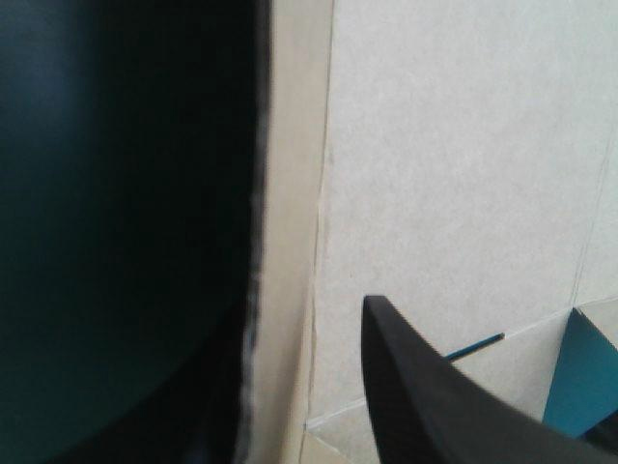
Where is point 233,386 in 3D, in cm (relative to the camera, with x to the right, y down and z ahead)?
(-1.3, 3.2, 8.6)

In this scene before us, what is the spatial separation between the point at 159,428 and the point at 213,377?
16 millimetres

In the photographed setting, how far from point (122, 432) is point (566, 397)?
34.1 cm

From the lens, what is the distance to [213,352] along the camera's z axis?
90 millimetres

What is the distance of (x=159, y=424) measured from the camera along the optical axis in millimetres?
68

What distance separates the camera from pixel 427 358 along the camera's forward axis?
0.086 metres

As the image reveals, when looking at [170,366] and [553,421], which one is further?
[553,421]

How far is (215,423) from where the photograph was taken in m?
0.070

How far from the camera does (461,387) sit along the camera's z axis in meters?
0.077

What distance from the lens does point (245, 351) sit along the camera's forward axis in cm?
9.6

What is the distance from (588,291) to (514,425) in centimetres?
29.2

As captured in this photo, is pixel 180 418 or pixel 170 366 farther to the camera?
pixel 170 366

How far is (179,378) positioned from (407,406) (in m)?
0.038

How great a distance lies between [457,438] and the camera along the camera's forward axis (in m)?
0.062

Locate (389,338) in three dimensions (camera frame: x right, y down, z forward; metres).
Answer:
(0.016, 0.025, 0.093)

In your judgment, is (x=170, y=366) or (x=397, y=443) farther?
(x=170, y=366)

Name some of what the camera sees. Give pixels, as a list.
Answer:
- wall strip [294, 243]

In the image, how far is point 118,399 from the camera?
14.9 cm
